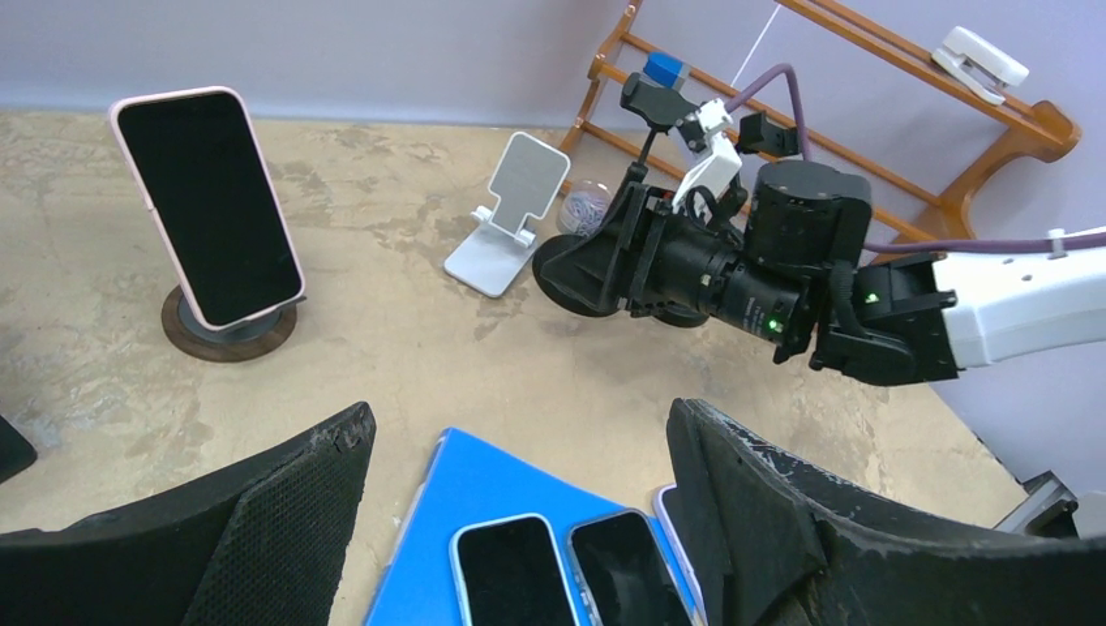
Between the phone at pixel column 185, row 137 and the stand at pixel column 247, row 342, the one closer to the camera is the phone.
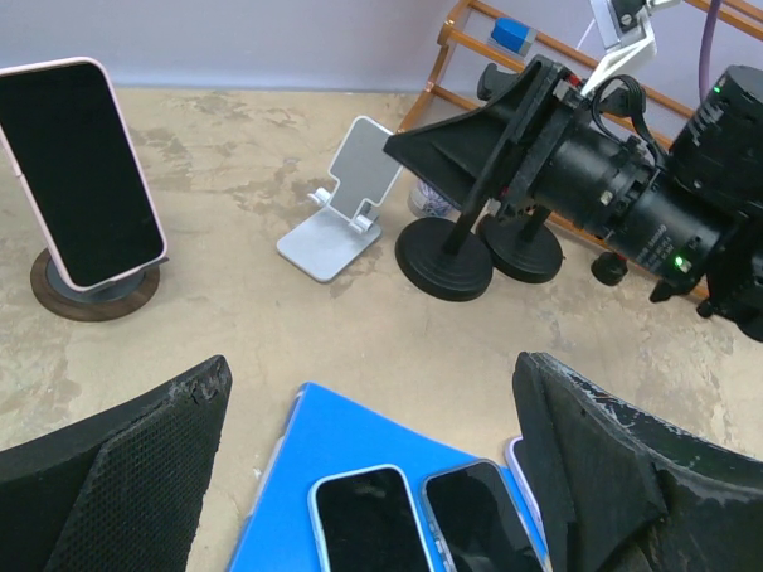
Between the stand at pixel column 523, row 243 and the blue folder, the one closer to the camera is the blue folder.
